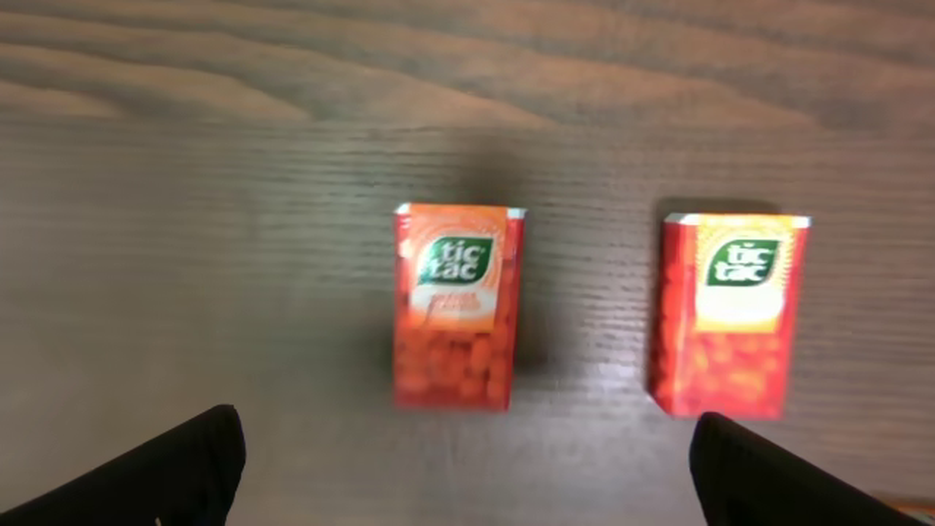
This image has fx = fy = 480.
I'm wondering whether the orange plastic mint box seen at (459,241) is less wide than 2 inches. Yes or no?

Yes

